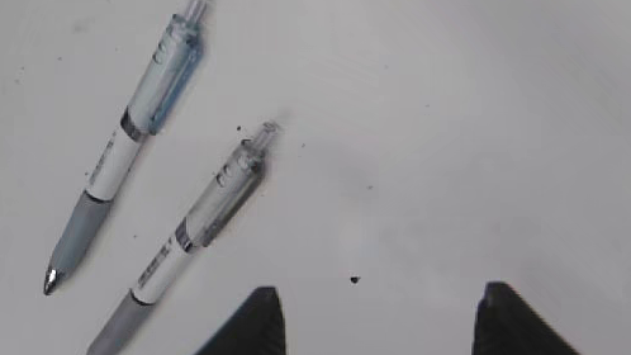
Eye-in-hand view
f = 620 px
Prompt: How far forward until the jaws are level with the grey pen at x=178, y=53? Answer in centimeters. Tell me briefly.
Response: 14.9 centimeters more.

Prompt: Measure the sideways offset of the grey pen at x=178, y=53 from the jaws. Answer in centimeters. Tell me briefly.
Response: Probably 7.6 centimeters to the left.

